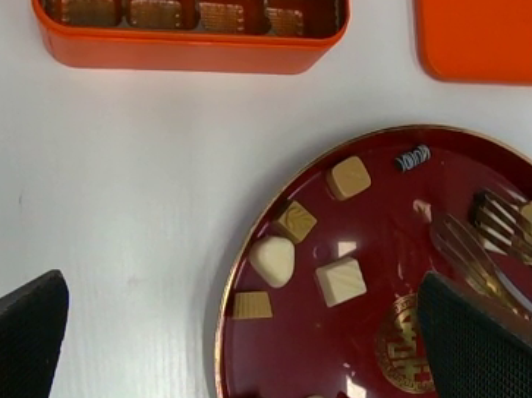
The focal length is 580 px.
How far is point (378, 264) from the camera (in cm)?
39.9
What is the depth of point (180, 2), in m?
0.37
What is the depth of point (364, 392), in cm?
39.1
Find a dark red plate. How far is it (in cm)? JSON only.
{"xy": [339, 353], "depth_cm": 38.8}
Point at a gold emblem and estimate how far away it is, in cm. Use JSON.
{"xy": [402, 360], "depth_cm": 39.9}
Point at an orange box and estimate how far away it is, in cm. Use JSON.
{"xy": [85, 6], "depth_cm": 36.2}
